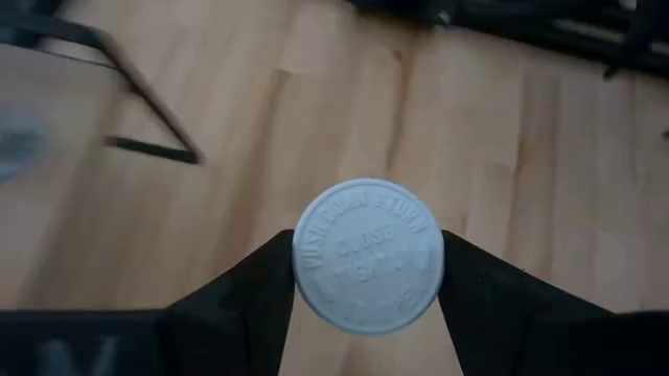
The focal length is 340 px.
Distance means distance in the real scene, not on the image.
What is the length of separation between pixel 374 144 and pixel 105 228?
275mm

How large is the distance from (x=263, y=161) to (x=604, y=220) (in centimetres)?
36.8

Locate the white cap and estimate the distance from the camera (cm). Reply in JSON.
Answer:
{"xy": [308, 274], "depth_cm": 9.8}

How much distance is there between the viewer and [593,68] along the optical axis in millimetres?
413

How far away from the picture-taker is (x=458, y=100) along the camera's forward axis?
384mm

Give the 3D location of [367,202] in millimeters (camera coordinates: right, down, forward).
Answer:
(9, 3, 101)

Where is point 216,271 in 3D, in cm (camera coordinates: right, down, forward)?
(-11.1, 7.4, 31.3)

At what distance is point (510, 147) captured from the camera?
37.4cm

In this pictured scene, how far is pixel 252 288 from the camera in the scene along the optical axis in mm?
68

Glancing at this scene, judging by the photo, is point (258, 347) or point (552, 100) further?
point (552, 100)

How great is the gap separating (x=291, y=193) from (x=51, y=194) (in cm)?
19.3

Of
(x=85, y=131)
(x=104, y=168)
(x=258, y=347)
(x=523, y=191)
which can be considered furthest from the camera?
(x=523, y=191)

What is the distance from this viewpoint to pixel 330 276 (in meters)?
0.098

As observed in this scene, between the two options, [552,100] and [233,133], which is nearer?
[233,133]

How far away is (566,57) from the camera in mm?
414

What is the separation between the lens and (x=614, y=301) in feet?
1.106

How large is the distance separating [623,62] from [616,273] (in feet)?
0.684

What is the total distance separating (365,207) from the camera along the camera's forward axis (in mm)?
101
